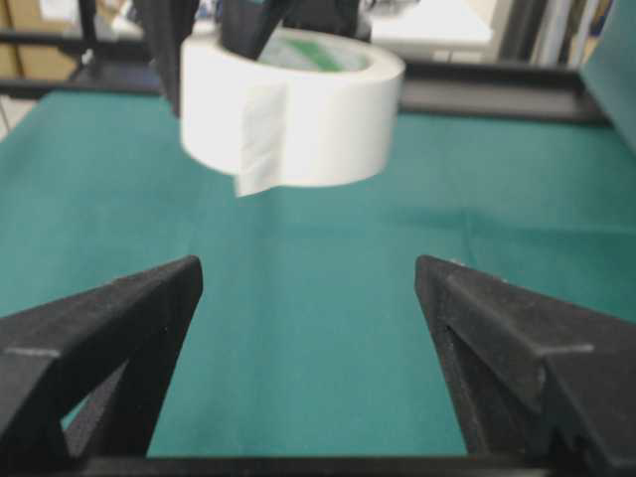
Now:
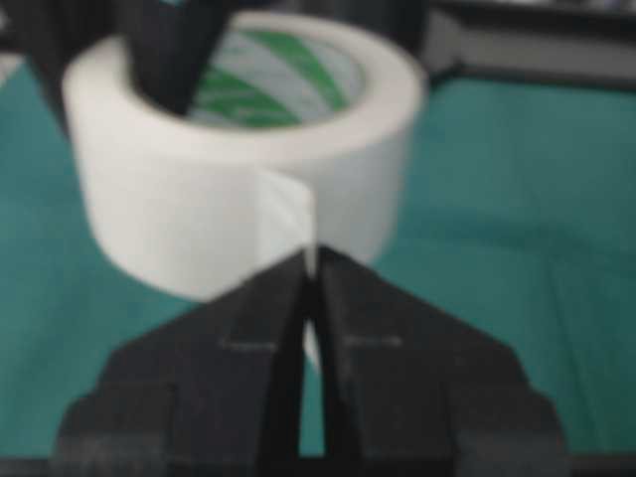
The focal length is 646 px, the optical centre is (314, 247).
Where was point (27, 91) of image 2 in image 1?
[68, 125]
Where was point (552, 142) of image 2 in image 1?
[499, 164]
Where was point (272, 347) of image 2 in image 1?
on the gripper
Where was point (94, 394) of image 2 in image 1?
on the gripper
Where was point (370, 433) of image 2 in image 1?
on the gripper
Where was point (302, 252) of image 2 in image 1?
moved
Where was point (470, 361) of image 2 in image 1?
on the gripper
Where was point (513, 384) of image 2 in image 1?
on the gripper
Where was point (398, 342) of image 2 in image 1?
on the gripper
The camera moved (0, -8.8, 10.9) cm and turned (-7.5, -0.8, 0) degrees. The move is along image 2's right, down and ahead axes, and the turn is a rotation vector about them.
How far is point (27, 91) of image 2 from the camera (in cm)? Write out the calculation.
Match in image 1: (68, 125)
Lens distortion: small
Corrected for the turn = (68, 125) rotated by (7.5, 0.8, 0) degrees = (70, 36)
Disparity in y = 36 − 91 = -55 px
Pixels from centre = 36 − 247 = -211 px
Depth = (focal length × move down − pixels from centre × move ahead) / disparity = (646 × (-8.8) − (-211) × 10.9) / (-55) = (-5684.8 − (-2299.9)) / (-55) = -3384.9 / (-55) = 61.5 cm
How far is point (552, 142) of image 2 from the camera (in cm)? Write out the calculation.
Match in image 1: (499, 164)
Lens distortion: small
Corrected for the turn = (499, 164) rotated by (7.5, 0.8, 0) degrees = (514, 76)
Disparity in y = 76 − 142 = -66 px
Pixels from centre = 76 − 247 = -171 px
Depth = (focal length × move down − pixels from centre × move ahead) / disparity = (646 × (-8.8) − (-171) × 10.9) / (-66) = (-5684.8 − (-1863.9)) / (-66) = -3820.9 / (-66) = 57.9 cm
